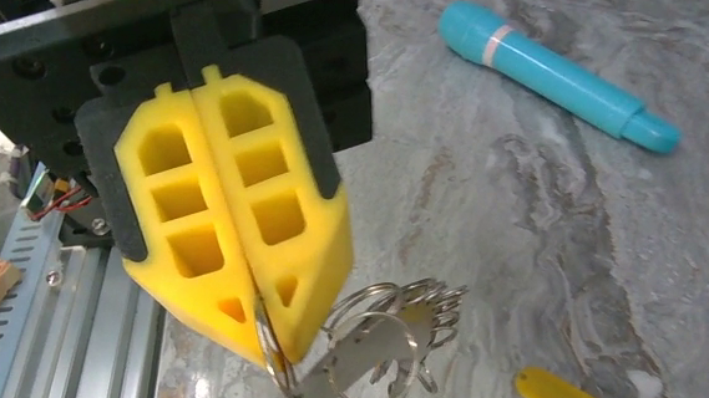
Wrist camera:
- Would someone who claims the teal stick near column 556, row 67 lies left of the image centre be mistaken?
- Yes
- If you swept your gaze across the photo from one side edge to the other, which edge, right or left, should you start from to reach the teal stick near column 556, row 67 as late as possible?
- Left
